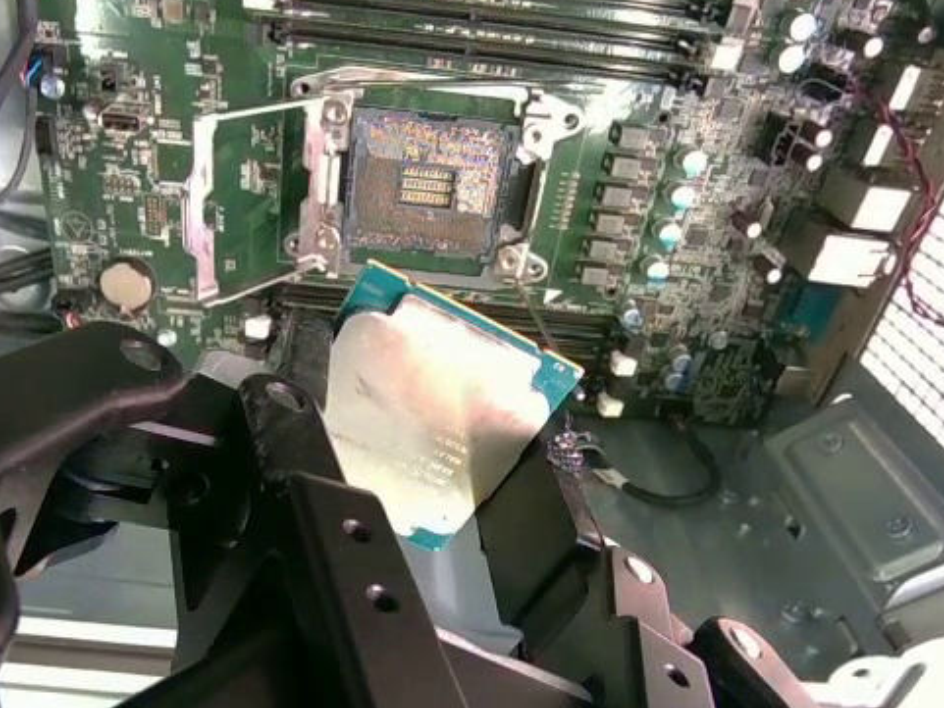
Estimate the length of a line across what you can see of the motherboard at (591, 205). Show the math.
Actual size ≈ 30.5 cm
Edge pixels: (48, 205), (907, 205)
Size in the image = 907 - 48 = 859 px
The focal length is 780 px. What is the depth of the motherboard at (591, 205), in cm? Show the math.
Depth = focal length * actual size / size in the image = 780 * 30.5 / 859 = 27.7 cm
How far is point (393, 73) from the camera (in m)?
0.26
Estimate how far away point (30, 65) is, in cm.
24.8
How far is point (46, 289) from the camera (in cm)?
33.1
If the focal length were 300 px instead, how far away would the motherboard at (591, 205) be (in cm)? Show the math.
Depth = focal length * actual size / size in the image = 300 * 30.5 / 859 = 10.7 cm
